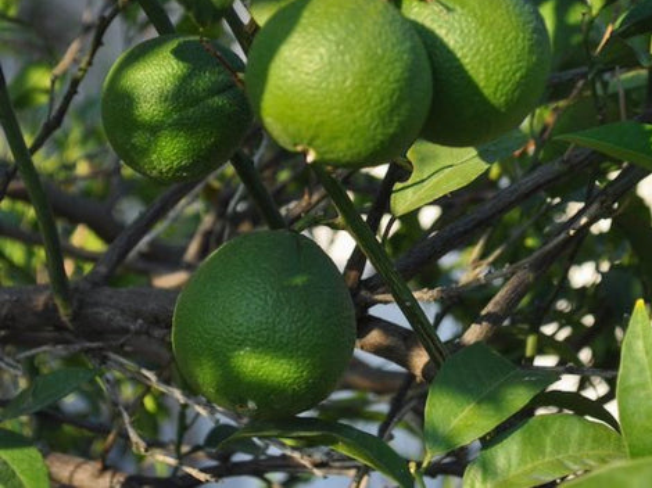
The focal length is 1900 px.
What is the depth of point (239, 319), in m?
0.772
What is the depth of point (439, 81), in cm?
69.3
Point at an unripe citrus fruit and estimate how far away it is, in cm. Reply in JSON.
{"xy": [340, 78], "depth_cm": 65.0}
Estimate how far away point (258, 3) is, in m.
0.697
